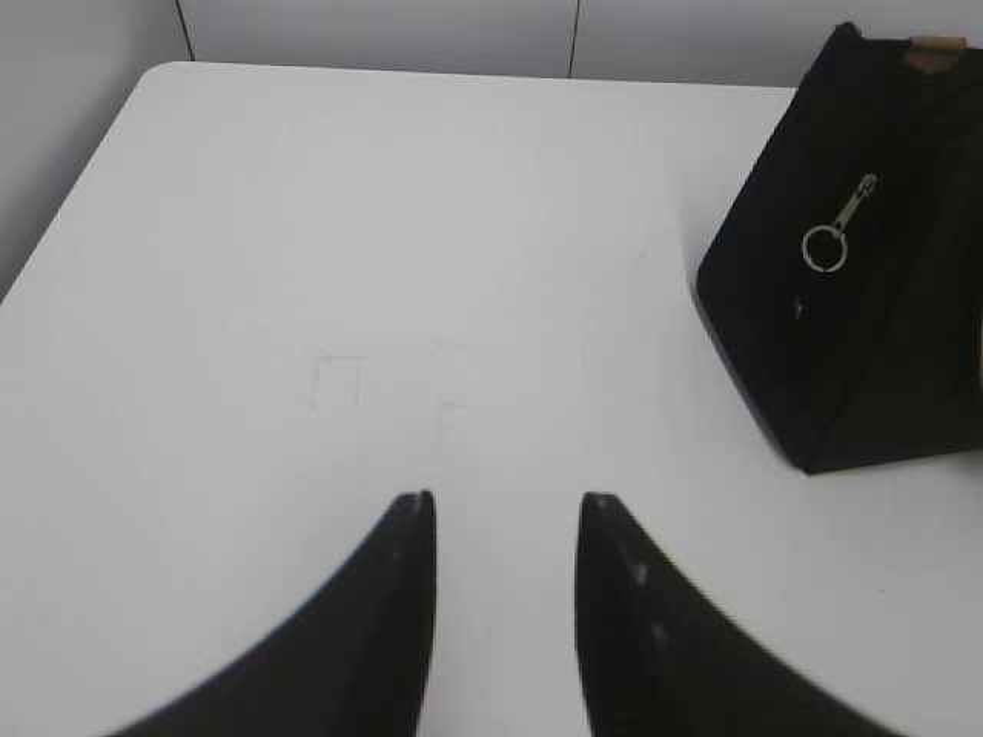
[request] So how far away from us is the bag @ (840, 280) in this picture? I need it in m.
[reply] 0.360
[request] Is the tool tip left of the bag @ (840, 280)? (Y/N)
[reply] Y
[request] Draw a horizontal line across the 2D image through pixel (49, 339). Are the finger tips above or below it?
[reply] below
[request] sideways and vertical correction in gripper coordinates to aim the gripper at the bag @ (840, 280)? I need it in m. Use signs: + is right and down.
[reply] (0.160, 0.024)
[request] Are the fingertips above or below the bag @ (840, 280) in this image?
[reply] below
